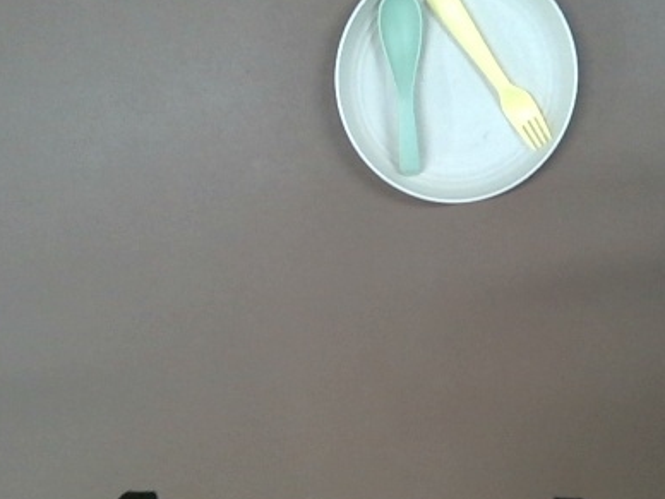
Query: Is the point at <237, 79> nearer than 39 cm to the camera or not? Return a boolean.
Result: false
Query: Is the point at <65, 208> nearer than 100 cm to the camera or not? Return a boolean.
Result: true
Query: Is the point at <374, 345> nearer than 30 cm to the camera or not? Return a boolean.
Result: false
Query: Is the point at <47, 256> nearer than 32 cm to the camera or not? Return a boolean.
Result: false
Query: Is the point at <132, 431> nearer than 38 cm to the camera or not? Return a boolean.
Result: false
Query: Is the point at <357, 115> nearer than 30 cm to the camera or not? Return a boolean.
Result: false
